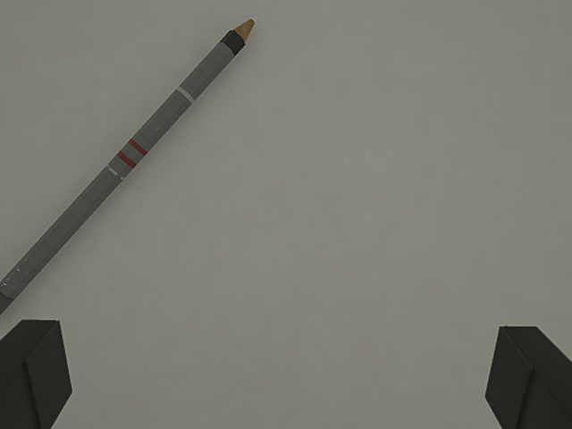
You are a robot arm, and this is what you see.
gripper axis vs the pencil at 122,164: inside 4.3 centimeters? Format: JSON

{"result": false}

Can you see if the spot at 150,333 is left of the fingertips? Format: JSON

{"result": true}

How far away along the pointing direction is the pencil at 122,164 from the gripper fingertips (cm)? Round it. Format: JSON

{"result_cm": 7}

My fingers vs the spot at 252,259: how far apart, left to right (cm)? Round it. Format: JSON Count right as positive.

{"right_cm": -1}

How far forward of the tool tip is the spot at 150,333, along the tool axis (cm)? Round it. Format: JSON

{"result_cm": 6}

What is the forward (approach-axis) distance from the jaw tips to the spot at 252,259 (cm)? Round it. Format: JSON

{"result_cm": 7}

